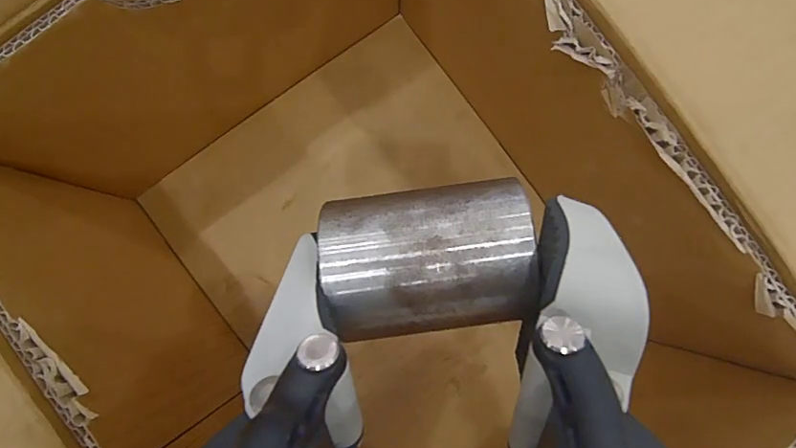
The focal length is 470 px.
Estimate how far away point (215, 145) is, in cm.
30.4
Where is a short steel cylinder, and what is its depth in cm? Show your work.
Pixel: (405, 262)
Edge pixels: (318, 274), (535, 246)
Apparent size = √((535 − 318)² + (274 − 246)²) = 219 px
Physical size ≈ 4.9 cm
Distance from the camera = focal length × physical size ÷ apparent size = 470 × 4.9 ÷ 219 = 10.5 cm
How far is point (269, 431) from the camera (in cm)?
7.1
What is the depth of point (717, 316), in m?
0.220
